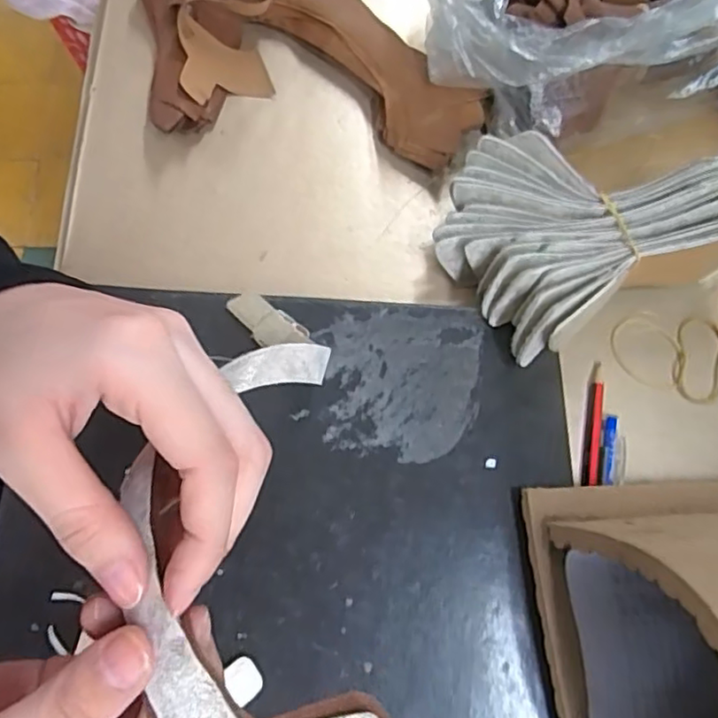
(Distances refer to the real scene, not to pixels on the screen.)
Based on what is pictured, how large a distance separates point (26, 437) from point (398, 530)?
8.22 inches

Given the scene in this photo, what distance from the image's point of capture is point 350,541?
33.2 cm

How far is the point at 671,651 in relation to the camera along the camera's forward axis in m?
0.32

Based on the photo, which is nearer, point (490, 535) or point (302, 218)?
point (490, 535)

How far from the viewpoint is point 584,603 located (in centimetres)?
31.9

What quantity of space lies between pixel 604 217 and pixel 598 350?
0.08 metres

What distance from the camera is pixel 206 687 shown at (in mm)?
171

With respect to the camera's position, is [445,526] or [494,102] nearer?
[445,526]

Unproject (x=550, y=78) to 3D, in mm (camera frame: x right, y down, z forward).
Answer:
(120, -177, 383)

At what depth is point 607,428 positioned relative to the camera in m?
0.38

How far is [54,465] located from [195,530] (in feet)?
0.14

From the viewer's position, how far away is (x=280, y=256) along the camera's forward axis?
400 mm

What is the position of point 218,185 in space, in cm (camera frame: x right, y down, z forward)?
(-9.6, -11.8, 40.9)

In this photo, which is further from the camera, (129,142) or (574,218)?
(129,142)

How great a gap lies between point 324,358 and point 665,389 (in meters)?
0.22

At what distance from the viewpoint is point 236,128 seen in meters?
0.42

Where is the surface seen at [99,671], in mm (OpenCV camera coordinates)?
(-70, 83, 174)

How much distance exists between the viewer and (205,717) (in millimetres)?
171

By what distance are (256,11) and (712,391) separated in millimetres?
390

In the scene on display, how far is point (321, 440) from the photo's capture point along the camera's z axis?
344 millimetres

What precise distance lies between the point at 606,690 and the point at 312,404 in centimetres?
19.1
